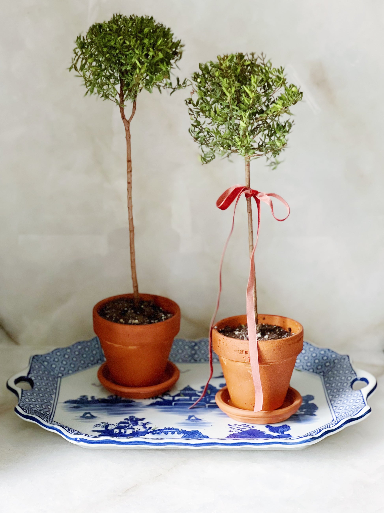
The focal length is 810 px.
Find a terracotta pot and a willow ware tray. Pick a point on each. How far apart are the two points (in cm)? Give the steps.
Terracotta pot: pixel (267, 362), depth ~ 96.5 cm
Willow ware tray: pixel (171, 414), depth ~ 101.0 cm
Offset in the image plane ~ 13.6 cm
Depth offset = 101.0 - 96.5 = 4.5 cm
Total distance = sqrt(offset in the image plane**2 + depth offset**2) = sqrt(13.6**2 + 4.5**2) = 14.3 cm
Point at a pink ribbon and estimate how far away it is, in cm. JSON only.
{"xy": [250, 302], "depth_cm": 96.0}
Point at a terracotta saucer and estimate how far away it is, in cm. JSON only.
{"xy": [260, 416], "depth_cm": 97.6}
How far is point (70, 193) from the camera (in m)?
1.185
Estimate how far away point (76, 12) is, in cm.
113.8
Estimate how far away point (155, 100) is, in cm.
116.7
